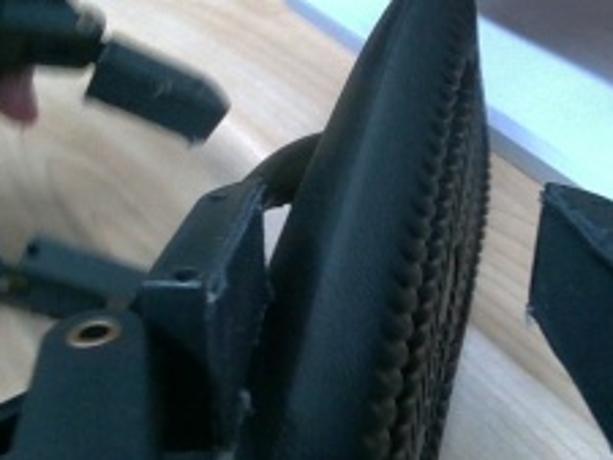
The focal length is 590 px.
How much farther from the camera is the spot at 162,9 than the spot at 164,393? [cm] 25.0
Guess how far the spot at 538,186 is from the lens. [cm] 24.4
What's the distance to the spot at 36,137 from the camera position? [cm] 27.1
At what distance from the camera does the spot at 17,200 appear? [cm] 25.0
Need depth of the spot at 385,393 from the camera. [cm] 8.9
